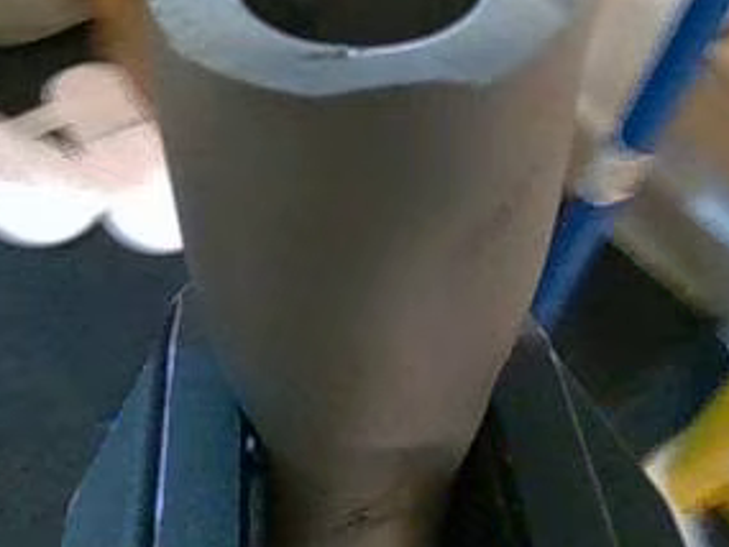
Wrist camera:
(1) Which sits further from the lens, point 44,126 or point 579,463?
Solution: point 44,126
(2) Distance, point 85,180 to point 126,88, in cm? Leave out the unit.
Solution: 12.4
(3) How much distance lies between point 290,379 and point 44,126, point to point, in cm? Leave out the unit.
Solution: 100.9
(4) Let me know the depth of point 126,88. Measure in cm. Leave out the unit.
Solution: 105.0
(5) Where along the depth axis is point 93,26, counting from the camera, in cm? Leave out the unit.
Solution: 106.0
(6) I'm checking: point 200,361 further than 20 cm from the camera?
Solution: No
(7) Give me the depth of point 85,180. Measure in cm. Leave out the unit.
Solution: 98.4
